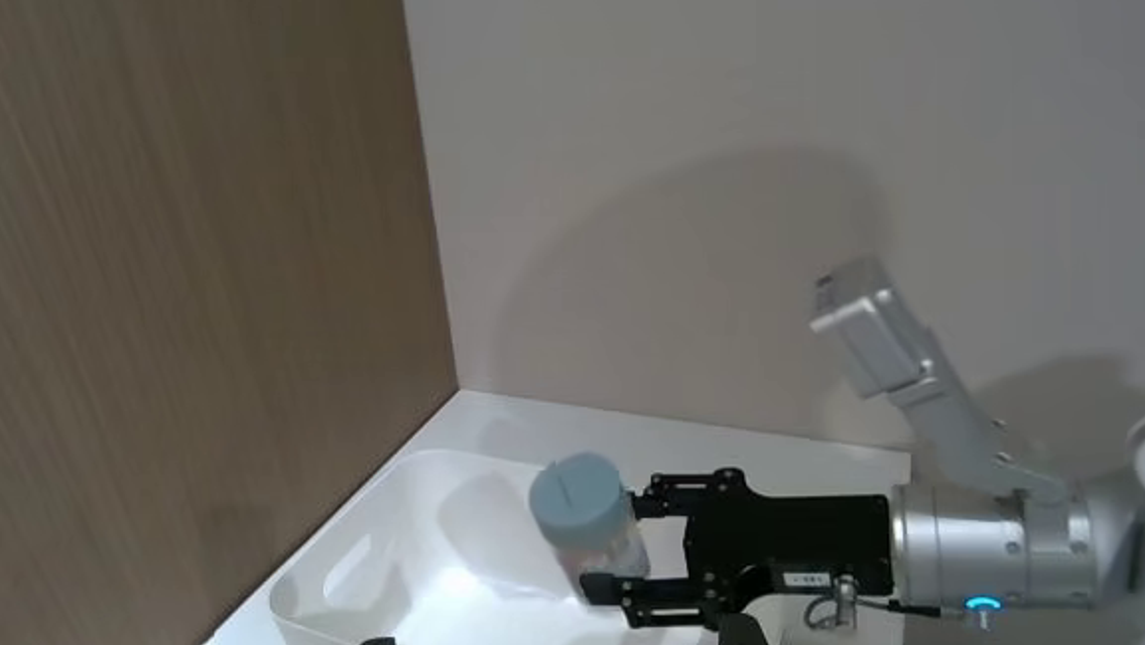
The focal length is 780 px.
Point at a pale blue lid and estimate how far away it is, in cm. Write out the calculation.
Pixel: (578, 505)
Edges: (565, 460), (592, 549)
Apparent size = sqrt((592 - 565)^2 + (549 - 460)^2) = 93 px
True size ≈ 4.8 cm
Distance = focal length * true size / apparent size = 780 * 4.8 / 93 = 40.3 cm
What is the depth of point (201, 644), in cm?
61.4
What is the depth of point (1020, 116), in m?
0.589
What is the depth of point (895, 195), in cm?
65.0
